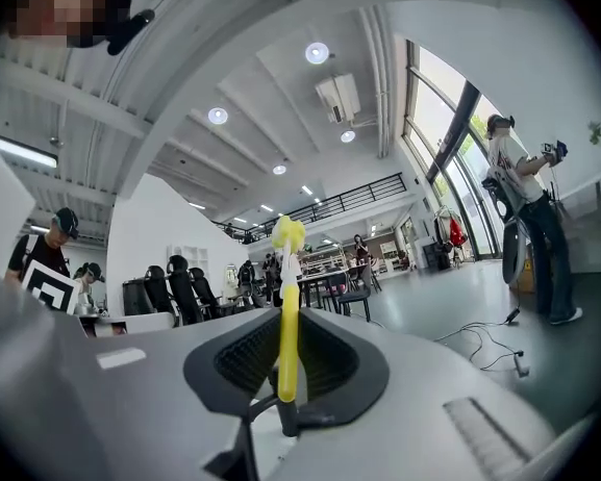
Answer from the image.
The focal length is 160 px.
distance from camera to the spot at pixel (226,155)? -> About 5.69m from the camera.
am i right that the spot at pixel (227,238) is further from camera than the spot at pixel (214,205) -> nope
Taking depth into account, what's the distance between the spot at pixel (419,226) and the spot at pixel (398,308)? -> My estimate is 4.12m.
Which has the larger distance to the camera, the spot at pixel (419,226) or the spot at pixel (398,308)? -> It would be the spot at pixel (419,226).
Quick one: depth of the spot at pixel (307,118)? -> Maybe 4.55m.
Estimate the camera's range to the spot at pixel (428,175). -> That's 3.63m.
